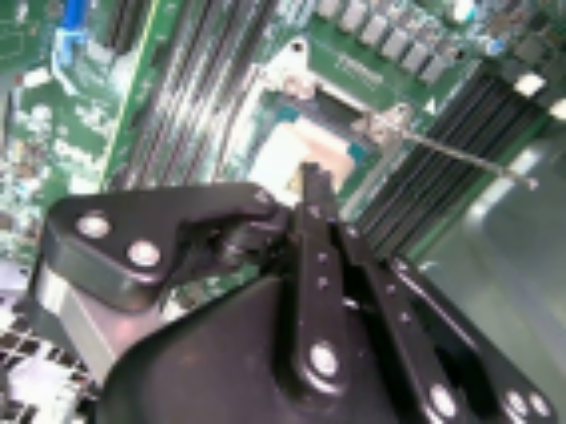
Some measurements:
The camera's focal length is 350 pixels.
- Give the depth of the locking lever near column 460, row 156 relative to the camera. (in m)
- 0.123 m
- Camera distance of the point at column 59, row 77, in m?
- 0.141 m
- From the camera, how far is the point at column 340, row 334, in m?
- 0.070 m
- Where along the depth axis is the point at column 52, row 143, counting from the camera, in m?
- 0.174 m
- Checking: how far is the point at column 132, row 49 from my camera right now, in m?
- 0.150 m
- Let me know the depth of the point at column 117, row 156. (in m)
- 0.153 m
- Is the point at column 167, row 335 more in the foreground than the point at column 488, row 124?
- yes
